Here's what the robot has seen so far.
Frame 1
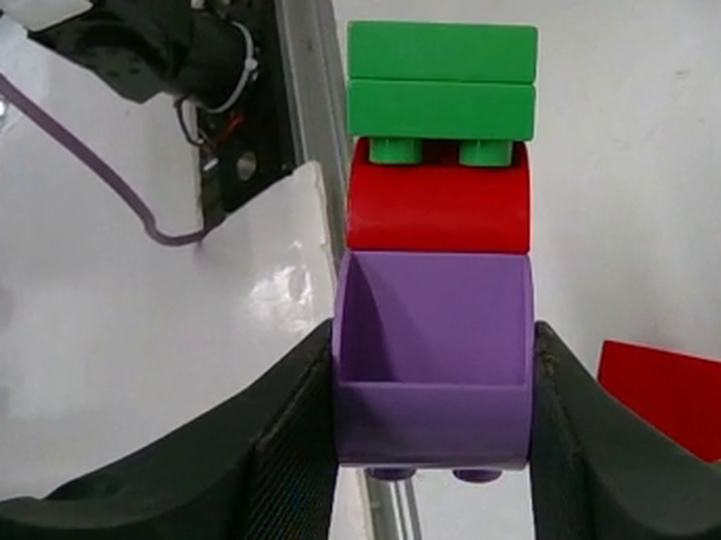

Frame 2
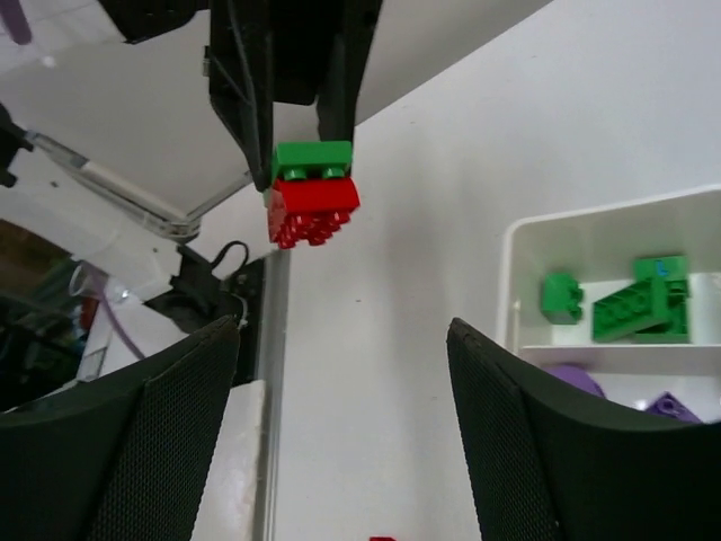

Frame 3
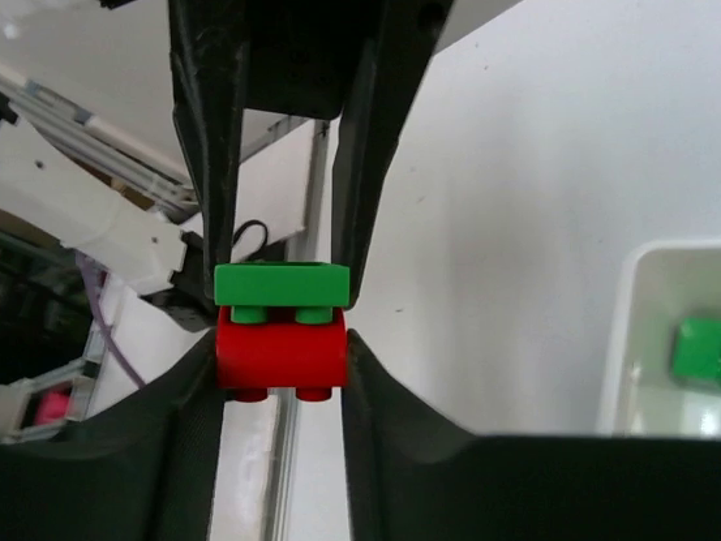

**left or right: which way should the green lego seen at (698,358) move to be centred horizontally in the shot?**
Left.

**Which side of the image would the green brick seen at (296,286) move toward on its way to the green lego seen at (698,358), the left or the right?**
Right.

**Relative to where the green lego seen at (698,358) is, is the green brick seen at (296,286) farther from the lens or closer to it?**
Closer.

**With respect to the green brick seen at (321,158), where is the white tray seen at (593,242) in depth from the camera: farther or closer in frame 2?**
Farther.

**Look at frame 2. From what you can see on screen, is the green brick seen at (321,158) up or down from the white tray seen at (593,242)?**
Up.

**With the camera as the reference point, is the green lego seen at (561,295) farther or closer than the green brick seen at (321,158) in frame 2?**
Farther.

